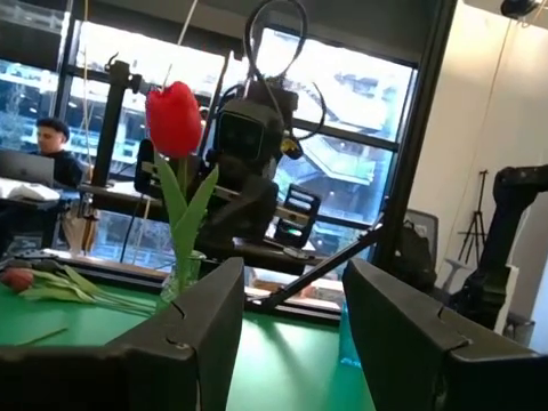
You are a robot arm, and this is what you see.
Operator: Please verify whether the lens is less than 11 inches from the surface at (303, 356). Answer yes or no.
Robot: no
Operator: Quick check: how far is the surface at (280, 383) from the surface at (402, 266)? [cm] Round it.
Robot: roughly 269 centimeters
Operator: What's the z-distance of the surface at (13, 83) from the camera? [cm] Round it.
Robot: roughly 268 centimeters
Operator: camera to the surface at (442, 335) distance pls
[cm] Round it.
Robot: roughly 6 centimeters
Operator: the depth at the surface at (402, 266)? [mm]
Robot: roughly 3005 millimeters
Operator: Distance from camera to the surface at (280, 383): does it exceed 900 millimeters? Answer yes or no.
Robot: no
